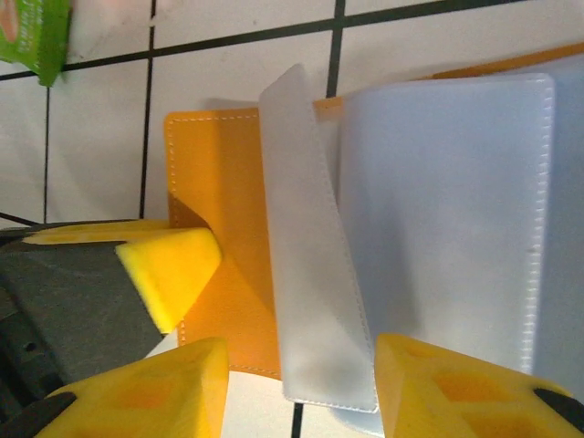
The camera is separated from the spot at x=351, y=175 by 10.7 cm.
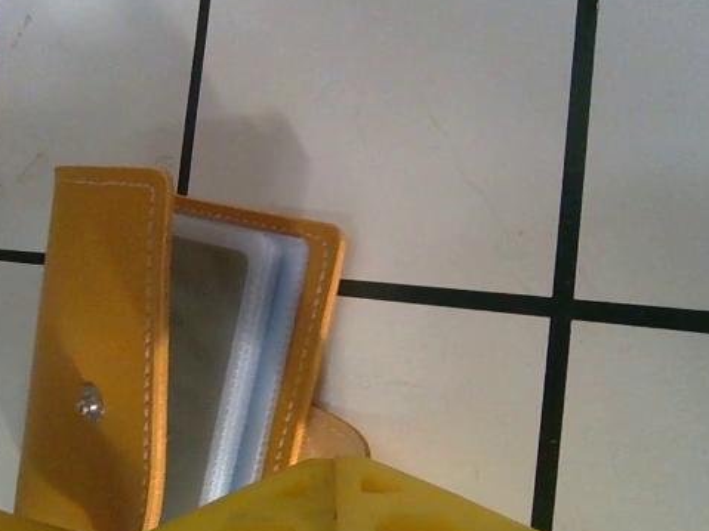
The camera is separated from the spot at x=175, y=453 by 14.1 cm.
